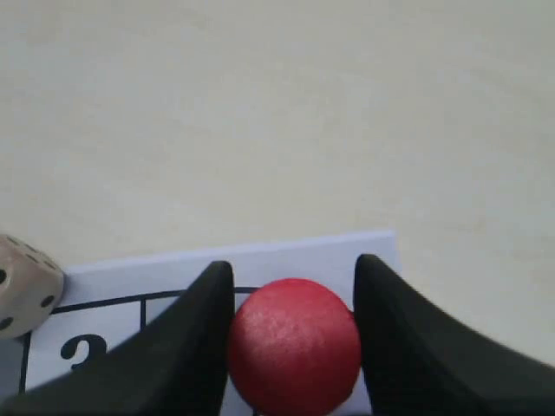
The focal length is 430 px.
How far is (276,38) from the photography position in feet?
0.702

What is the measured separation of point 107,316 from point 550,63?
219 millimetres

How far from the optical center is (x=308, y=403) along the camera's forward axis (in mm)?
100

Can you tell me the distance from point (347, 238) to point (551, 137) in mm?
96

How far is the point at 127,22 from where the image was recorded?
0.744 feet

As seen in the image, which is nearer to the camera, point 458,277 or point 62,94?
point 458,277

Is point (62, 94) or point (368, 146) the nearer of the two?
point (368, 146)

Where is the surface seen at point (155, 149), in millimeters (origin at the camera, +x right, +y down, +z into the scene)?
(-55, -19, 195)

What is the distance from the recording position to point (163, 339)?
7.7cm

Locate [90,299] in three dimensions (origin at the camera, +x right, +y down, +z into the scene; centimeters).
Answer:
(-7.4, 4.3, 17.1)

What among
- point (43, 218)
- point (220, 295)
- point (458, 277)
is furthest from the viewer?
point (43, 218)

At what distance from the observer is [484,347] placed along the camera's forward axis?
71 millimetres

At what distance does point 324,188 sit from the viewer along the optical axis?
180mm

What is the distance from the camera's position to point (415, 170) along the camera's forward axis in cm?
18.0

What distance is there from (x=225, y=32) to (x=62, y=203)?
114 mm

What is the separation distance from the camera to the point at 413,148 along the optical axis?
0.604 feet

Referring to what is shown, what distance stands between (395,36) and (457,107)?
0.155 ft

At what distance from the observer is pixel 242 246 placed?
17.4 centimetres

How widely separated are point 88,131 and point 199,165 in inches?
2.29

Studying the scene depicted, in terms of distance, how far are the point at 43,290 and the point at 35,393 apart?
11.2 cm

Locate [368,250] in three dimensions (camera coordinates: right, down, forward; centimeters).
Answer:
(3.6, 2.3, 16.9)

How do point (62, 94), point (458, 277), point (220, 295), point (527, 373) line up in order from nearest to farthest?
point (527, 373) → point (220, 295) → point (458, 277) → point (62, 94)

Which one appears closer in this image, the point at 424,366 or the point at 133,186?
the point at 424,366
